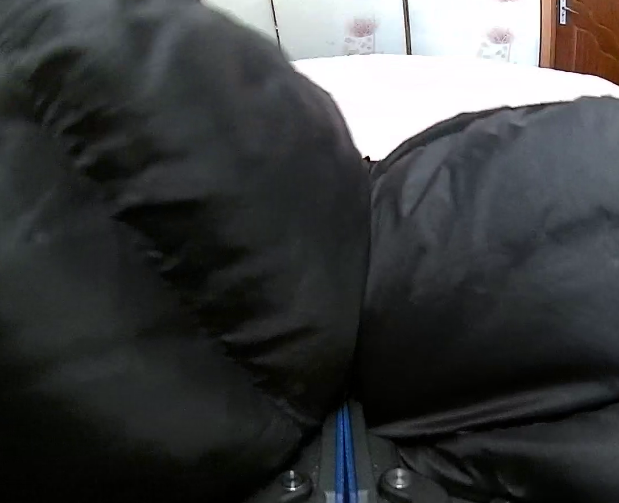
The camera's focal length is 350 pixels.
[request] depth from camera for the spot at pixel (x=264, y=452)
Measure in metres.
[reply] 0.068 m
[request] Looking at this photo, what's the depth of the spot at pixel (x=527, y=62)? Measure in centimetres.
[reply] 138.2 cm
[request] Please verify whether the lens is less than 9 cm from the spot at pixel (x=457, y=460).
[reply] Yes
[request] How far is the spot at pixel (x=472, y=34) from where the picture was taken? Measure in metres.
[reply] 1.408 m
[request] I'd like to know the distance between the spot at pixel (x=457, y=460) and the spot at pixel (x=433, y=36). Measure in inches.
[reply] 76.7 in
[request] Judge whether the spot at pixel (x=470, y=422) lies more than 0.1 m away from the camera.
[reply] No
